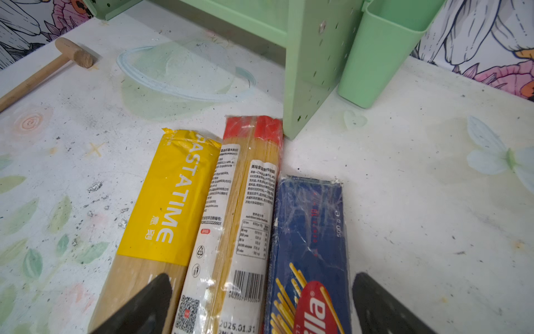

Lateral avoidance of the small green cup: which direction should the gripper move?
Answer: Left.
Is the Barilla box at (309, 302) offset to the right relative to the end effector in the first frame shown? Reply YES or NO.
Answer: YES.
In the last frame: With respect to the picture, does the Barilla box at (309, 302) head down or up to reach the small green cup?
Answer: Up.
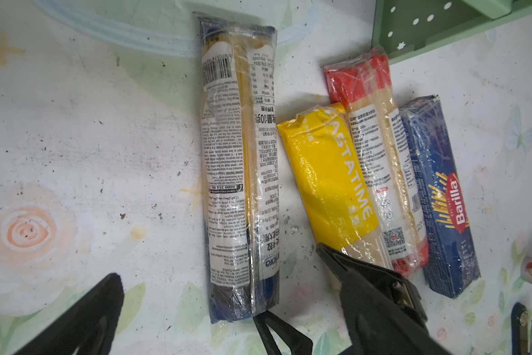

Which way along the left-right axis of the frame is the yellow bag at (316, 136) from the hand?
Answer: Right.
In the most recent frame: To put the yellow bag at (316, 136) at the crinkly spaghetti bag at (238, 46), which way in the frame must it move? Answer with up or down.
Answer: Up.
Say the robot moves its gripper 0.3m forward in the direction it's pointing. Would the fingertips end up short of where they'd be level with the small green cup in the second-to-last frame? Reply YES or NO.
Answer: NO.
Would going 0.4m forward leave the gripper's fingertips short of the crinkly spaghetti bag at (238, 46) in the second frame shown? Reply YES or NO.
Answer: NO.
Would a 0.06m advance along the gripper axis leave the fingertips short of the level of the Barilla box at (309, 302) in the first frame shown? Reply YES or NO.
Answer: NO.
